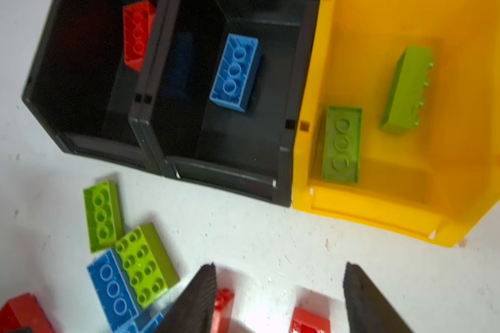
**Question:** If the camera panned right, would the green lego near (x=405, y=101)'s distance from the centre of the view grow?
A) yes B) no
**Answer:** B) no

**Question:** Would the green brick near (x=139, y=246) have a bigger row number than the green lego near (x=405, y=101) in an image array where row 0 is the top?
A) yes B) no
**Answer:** A) yes

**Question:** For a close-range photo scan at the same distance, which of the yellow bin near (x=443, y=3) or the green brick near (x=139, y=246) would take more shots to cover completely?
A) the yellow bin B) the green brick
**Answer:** A) the yellow bin

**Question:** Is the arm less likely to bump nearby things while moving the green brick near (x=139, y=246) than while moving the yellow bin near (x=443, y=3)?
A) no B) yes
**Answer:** B) yes

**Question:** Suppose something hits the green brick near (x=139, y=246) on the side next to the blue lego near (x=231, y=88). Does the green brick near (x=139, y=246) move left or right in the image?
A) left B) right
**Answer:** A) left

